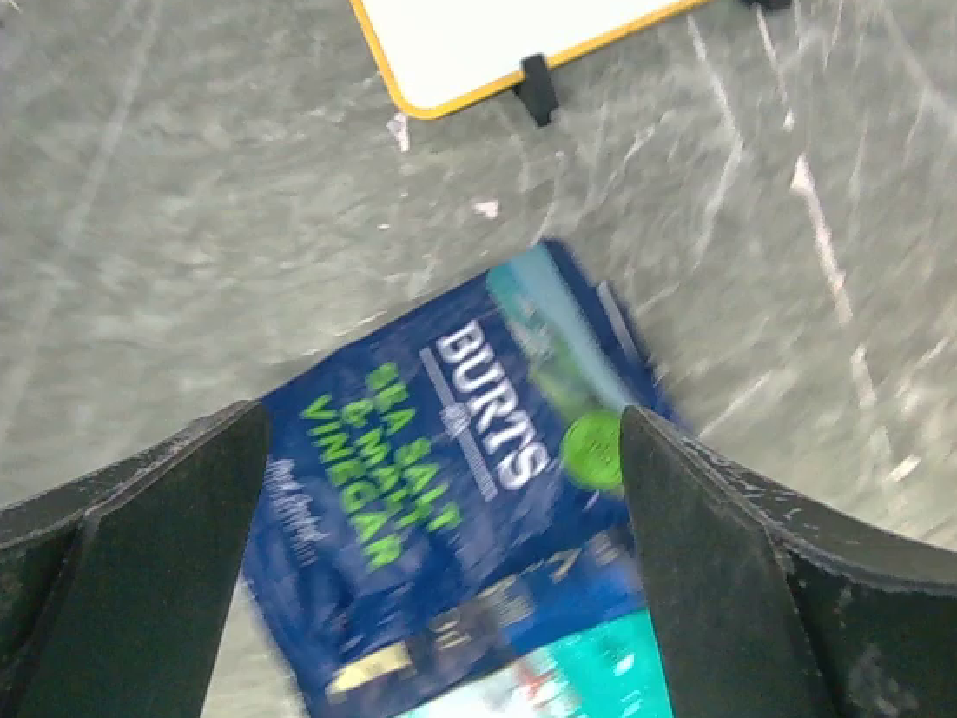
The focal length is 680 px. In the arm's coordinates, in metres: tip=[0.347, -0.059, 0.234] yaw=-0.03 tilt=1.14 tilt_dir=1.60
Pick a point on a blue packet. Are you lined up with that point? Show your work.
Blue packet: pixel (438, 494)
Where the gripper would land if lowered vertically: (517, 471)
Error right in the image ≈ -0.032 m
Error up in the image ≈ -0.009 m
Image right, in the arm's axes = (cos(yaw), sin(yaw)) = (cos(-0.03), sin(-0.03)) = (1.000, -0.030)
Image up, in the arm's axes = (-sin(yaw), cos(yaw)) = (0.030, 1.000)
Move = error right * image right + error up * image up = -0.032 * (1.000, -0.030) + (-0.009) * (0.030, 1.000) = (-0.032, -0.008) m
Target = tip + move = (0.347, -0.059) + (-0.032, -0.008) = (0.315, -0.067) m
Length of the move = sqrt((-0.032)^2 + (-0.008)^2) = 0.033 m
Lined up (within 0.02 m)? 0.033 >= 0.02, so no
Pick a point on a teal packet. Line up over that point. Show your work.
Teal packet: pixel (584, 691)
Where the gripper would land if lowered vertically: (517, 471)
Error right in the image ≈ 0.025 m
Error up in the image ≈ -0.091 m
Image right, in the arm's axes = (cos(yaw), sin(yaw)) = (cos(-0.03), sin(-0.03)) = (1.000, -0.030)
Image up, in the arm's axes = (-sin(yaw), cos(yaw)) = (0.030, 1.000)
Move = error right * image right + error up * image up = 0.025 * (1.000, -0.030) + (-0.091) * (0.030, 1.000) = (0.022, -0.092) m
Target = tip + move = (0.347, -0.059) + (0.022, -0.092) = (0.369, -0.151) m
Length of the move = sqrt(0.022^2 + (-0.092)^2) = 0.095 m
Lined up to begin with (within 0.02 m)? 0.095 >= 0.02, so no
